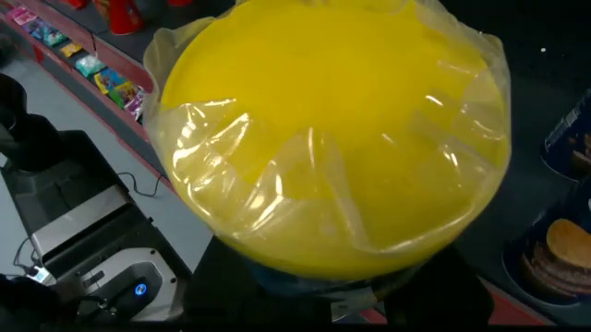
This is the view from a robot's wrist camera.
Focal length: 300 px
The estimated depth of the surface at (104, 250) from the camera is 47 cm.
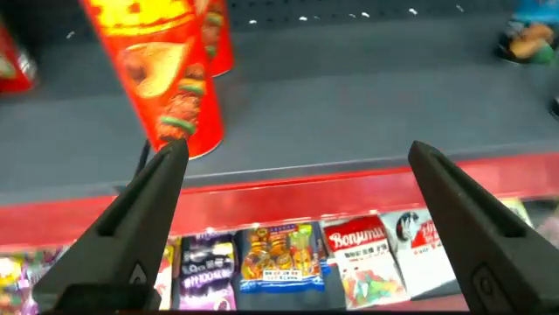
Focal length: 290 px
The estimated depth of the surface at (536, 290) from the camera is 6 cm.
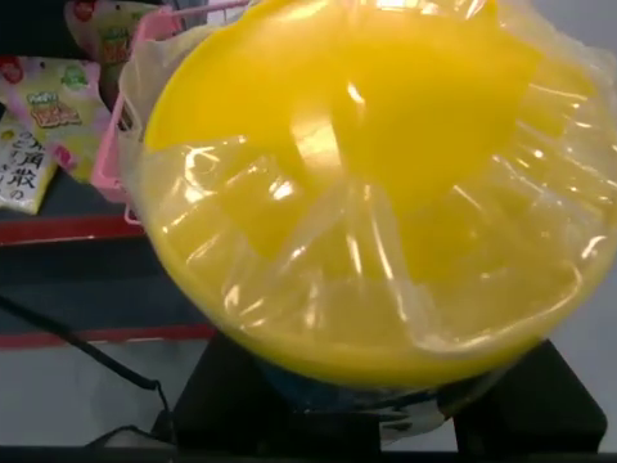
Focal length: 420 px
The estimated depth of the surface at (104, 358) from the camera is 109 cm.
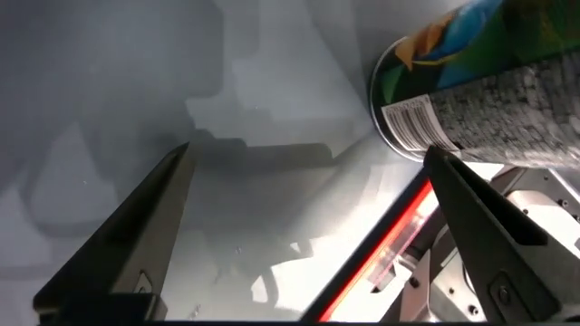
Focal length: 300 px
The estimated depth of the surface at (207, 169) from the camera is 14 cm.
